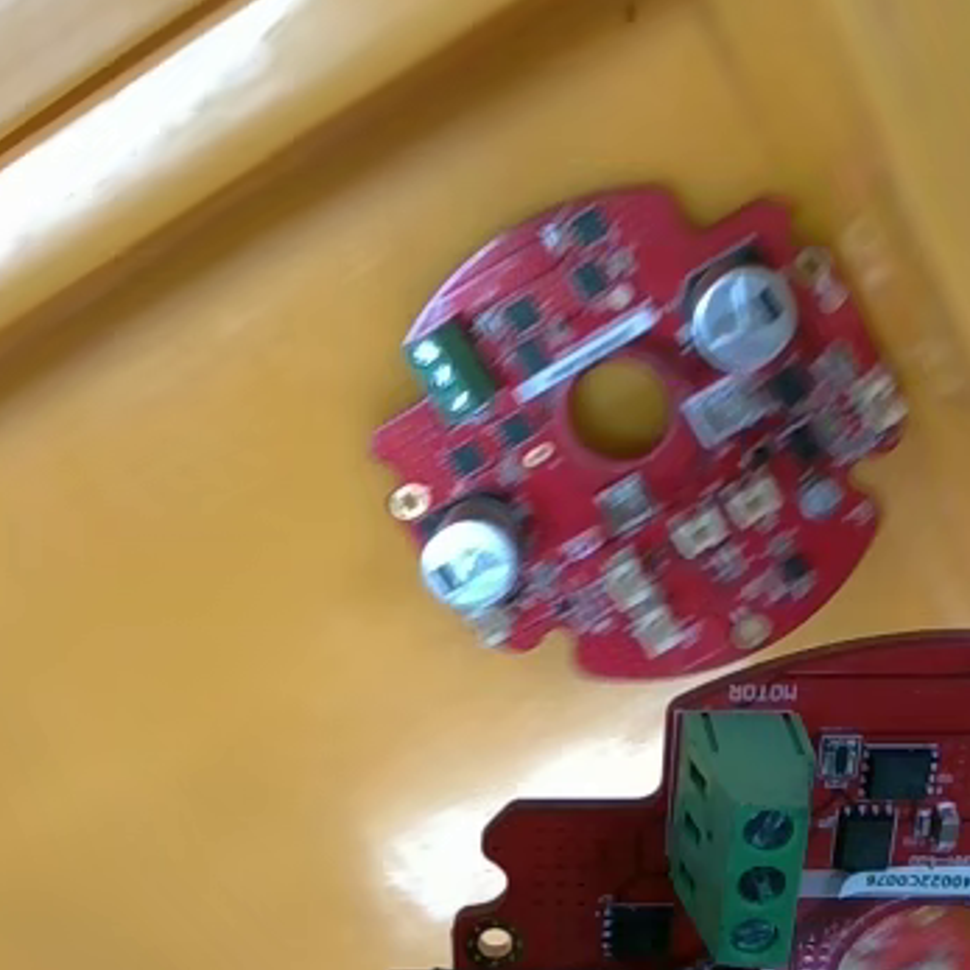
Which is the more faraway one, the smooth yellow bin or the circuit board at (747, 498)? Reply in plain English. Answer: The smooth yellow bin.
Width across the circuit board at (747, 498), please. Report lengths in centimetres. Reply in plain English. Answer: Roughly 8.6 centimetres.
